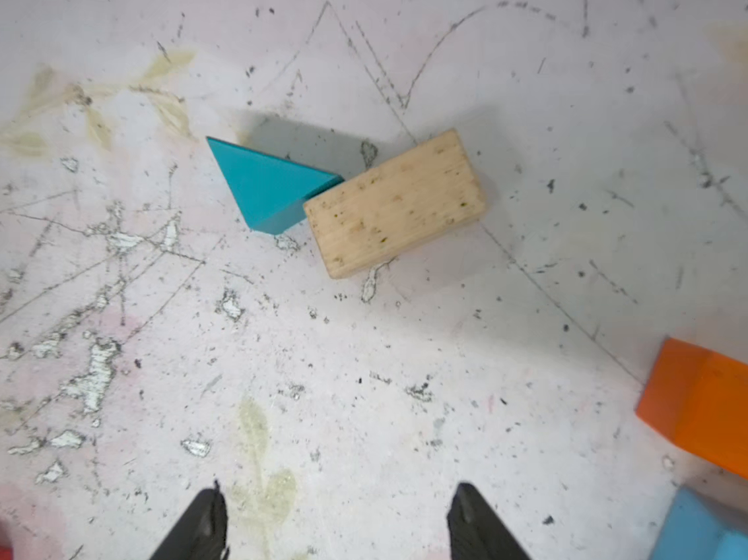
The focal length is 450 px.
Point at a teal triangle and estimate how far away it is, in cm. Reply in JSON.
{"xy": [267, 186], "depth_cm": 16.9}
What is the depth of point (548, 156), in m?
0.174
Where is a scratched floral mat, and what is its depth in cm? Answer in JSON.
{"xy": [597, 77], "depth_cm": 17.0}
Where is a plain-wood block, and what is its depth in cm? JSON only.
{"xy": [397, 203], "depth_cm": 15.8}
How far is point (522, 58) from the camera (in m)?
0.177
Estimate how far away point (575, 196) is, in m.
0.171
